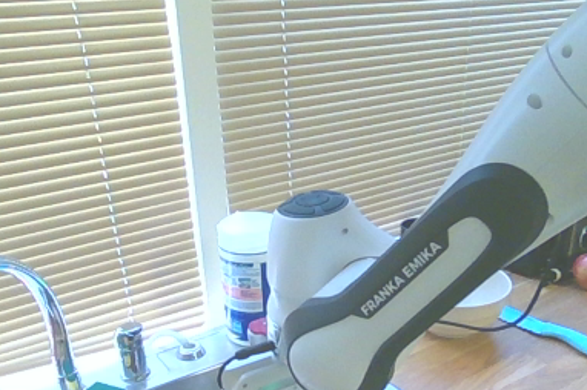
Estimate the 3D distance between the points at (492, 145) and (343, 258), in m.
0.20
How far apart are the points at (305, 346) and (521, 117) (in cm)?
23.5
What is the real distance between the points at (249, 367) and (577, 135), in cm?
38.8
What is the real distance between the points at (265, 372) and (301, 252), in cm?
15.1
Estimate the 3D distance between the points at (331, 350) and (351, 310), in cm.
3.8
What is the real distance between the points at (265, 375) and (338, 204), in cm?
20.2
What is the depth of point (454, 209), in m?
0.40
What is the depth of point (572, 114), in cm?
37.5
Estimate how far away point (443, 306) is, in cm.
43.0
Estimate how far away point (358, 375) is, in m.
0.48
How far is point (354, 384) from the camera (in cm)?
48.3
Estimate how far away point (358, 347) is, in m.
0.47
